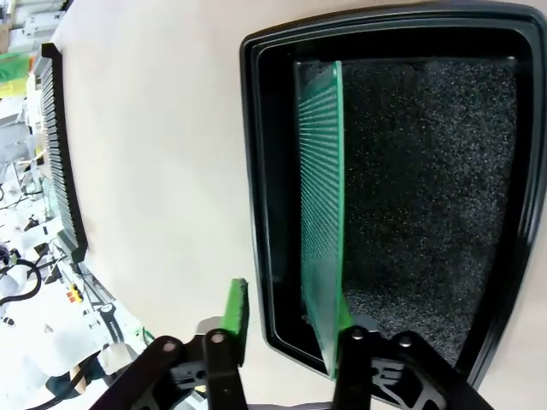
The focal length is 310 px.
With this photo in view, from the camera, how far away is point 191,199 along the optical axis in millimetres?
255

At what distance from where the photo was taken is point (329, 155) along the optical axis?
0.115 m

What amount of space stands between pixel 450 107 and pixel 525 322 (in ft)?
0.360

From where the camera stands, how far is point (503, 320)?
0.317ft

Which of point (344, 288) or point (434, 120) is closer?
point (434, 120)

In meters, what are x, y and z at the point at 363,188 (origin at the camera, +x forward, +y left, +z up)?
(0.141, -0.042, 0.011)

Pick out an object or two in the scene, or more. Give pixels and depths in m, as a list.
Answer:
- green PCB (320,196): 0.132 m
- shallow black tray (255,171): 0.158 m

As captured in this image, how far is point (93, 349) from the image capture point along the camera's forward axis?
2.364 feet

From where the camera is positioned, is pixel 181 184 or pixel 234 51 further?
pixel 181 184

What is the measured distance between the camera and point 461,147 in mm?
105

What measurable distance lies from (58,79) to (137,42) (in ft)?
1.252

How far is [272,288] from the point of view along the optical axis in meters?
0.180

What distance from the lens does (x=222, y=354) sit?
94 mm

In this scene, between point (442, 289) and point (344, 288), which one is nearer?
point (442, 289)

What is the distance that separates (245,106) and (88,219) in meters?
0.526

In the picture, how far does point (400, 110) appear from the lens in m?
0.118

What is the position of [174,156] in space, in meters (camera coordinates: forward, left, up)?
(0.254, 0.086, 0.047)

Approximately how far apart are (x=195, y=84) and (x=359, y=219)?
0.507 feet
